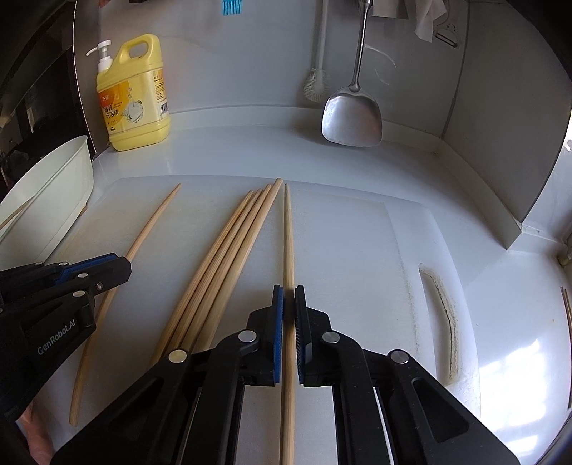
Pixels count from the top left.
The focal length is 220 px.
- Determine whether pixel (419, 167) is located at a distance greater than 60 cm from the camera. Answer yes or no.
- No
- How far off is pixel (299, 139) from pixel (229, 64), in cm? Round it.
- About 20 cm
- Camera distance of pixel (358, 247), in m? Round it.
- About 0.16 m
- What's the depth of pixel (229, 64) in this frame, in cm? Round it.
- About 28 cm
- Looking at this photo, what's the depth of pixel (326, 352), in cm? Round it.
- About 7 cm
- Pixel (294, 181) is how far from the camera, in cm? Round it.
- About 21 cm
